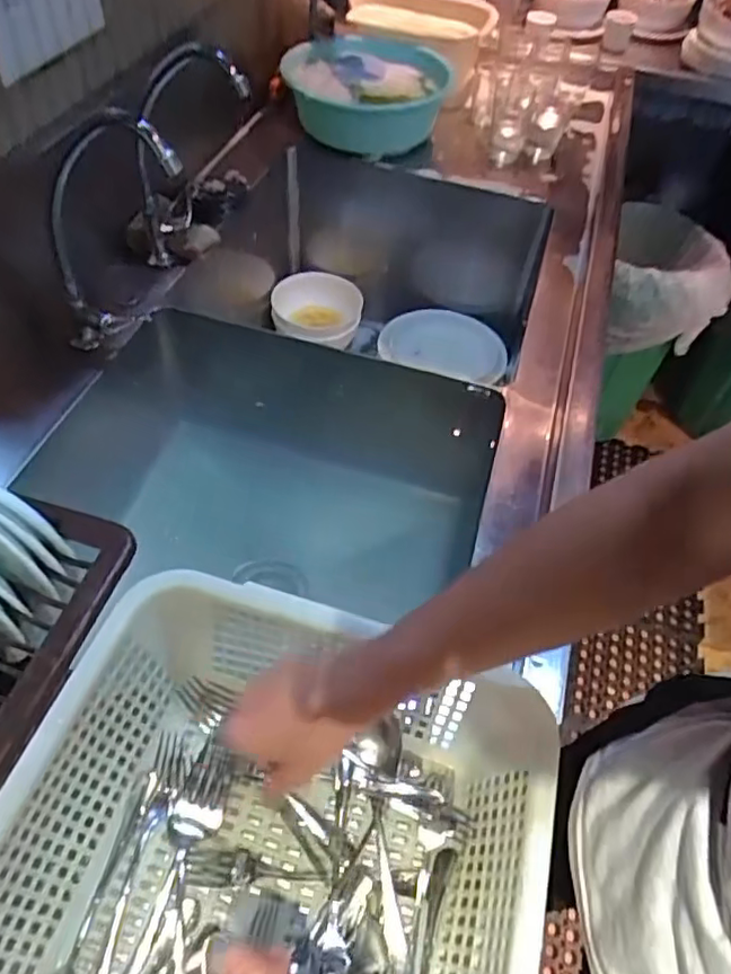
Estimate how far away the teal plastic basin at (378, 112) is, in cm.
118.6
